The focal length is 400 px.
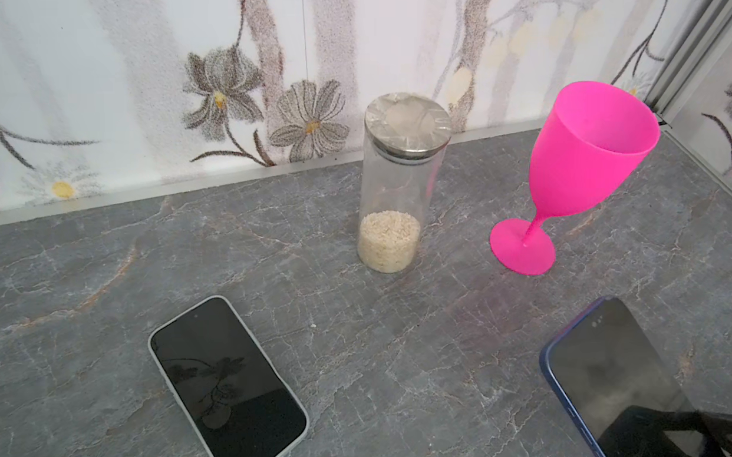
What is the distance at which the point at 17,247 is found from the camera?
396 millimetres

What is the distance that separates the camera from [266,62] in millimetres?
446

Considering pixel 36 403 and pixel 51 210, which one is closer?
pixel 36 403

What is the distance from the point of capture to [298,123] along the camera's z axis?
1.656 feet

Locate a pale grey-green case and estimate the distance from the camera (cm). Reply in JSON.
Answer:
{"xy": [229, 390], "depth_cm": 31.5}

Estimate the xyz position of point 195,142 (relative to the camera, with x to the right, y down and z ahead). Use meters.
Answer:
(-0.197, -0.091, 0.476)

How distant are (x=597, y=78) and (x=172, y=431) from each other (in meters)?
0.715

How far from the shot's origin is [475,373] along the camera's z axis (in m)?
0.350

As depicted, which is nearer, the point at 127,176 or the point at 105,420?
the point at 105,420

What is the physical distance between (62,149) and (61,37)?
0.112 metres

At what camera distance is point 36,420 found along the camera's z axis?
299mm

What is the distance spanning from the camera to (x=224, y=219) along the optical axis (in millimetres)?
438

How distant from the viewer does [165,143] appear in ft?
1.520

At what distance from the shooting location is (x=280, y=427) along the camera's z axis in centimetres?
30.0

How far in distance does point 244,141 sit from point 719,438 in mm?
496

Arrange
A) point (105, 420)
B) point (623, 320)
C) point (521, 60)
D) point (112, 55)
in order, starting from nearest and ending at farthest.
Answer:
point (623, 320)
point (105, 420)
point (112, 55)
point (521, 60)

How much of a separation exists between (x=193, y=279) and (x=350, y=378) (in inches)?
7.17

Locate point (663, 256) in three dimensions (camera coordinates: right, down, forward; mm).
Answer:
(351, 32, 457)
